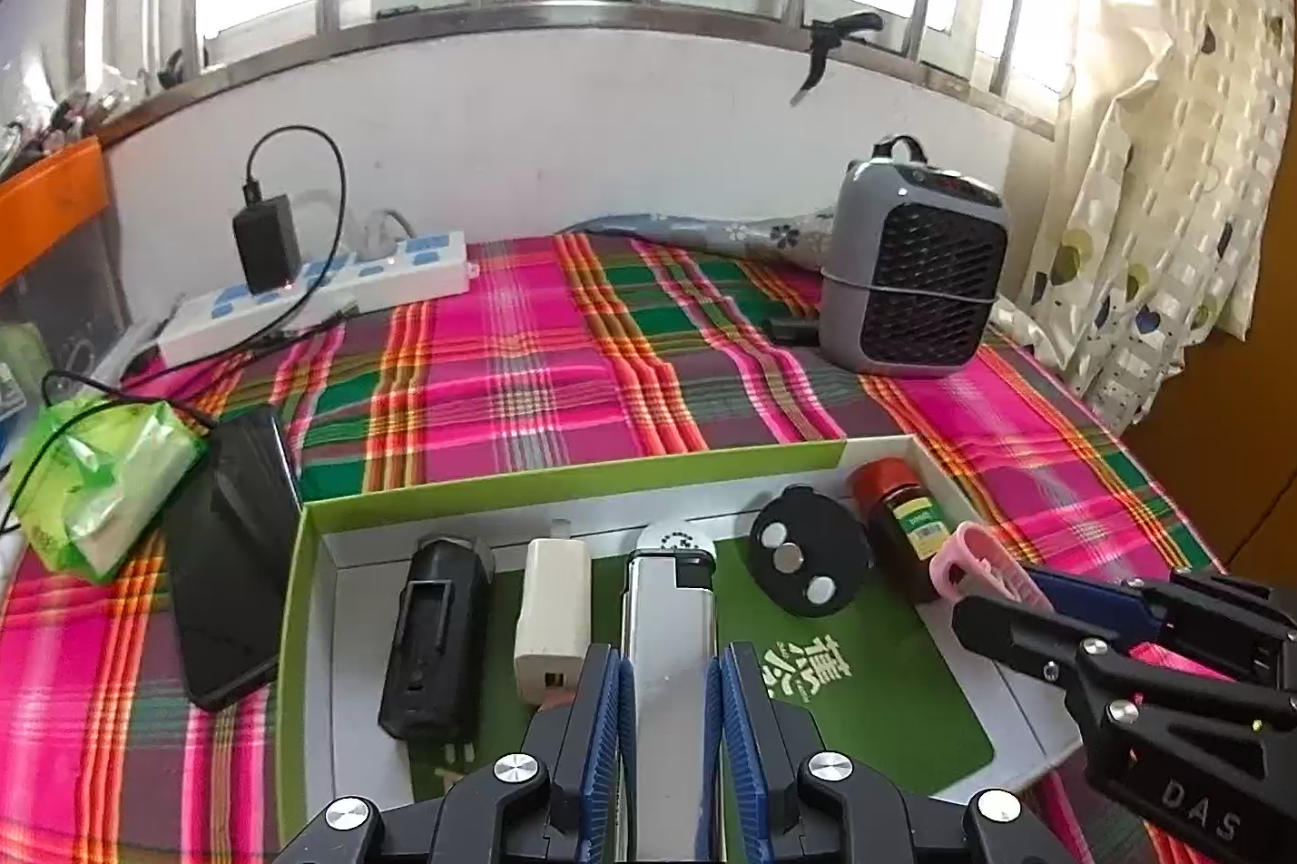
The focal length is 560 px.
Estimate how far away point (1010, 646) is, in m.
0.126
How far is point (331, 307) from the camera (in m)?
0.322
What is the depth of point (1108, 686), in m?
0.094
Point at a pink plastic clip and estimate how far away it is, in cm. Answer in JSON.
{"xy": [984, 565], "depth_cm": 15.2}
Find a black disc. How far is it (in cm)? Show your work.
Location: (806, 555)
Opposite edges: (765, 506), (852, 600)
Apparent size = sqrt((852 - 765)^2 + (600 - 506)^2) = 128 px
True size ≈ 4.6 cm
Distance from the camera = focal length * true size / apparent size = 560 * 4.6 / 128 = 20.1 cm
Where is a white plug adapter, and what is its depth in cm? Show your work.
Location: (555, 616)
Opposite edges: (516, 621), (591, 621)
Apparent size = 591 - 516 = 75 px
True size ≈ 2.0 cm
Distance from the camera = focal length * true size / apparent size = 560 * 2.0 / 75 = 14.9 cm
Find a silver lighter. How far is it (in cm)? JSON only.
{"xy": [671, 714], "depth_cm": 11.3}
